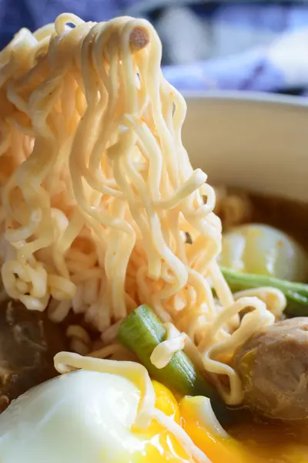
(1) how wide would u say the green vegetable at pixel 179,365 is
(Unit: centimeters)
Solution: Approximately 1.1 centimeters.
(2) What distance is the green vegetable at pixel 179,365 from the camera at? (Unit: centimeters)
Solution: Approximately 25.9 centimeters.
